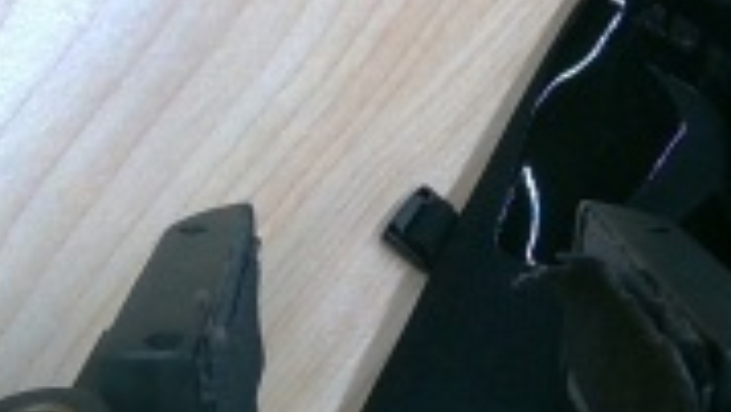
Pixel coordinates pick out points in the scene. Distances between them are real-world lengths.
Straight-line distance, point (112, 214) to point (226, 291): 3.2 in.
The 3D distance between point (692, 50) and point (426, 34) comes to 2.1 in.
A string stretched from point (520, 157) to point (581, 336) would measure 2.8 in.
Of the pair point (520, 157) and point (226, 291), the one farther out is point (520, 157).
The nearer to the camera, of point (581, 336) and point (692, 50), is point (581, 336).
The range from the camera to point (426, 34) is 7.3 in.
